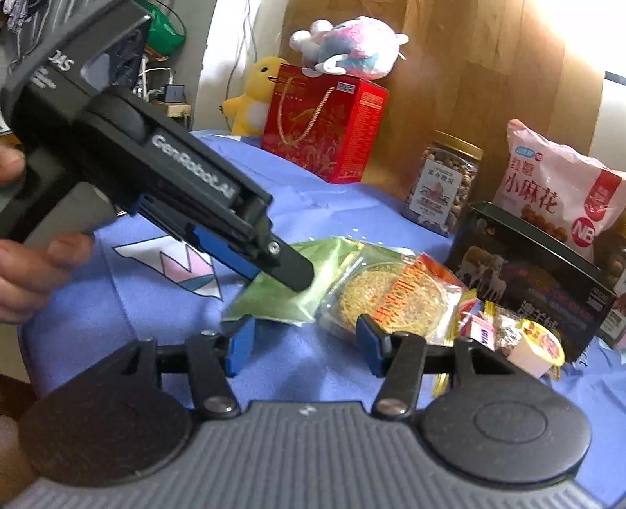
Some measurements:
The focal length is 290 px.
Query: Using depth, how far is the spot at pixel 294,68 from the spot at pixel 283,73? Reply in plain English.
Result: It's about 2.9cm.
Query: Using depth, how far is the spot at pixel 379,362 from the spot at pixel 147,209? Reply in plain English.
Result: It's about 14.6cm.
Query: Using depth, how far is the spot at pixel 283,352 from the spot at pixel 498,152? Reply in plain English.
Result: It's about 44.0cm.
